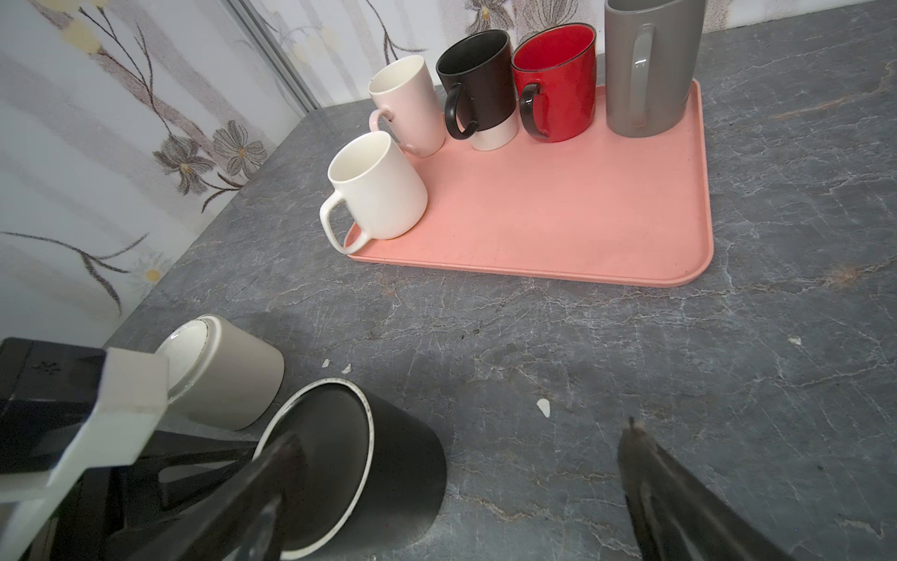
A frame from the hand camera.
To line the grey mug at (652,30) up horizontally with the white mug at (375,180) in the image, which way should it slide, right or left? left
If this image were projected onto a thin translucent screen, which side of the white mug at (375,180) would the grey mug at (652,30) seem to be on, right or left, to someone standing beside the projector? right
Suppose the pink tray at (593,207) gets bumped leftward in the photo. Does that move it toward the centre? yes
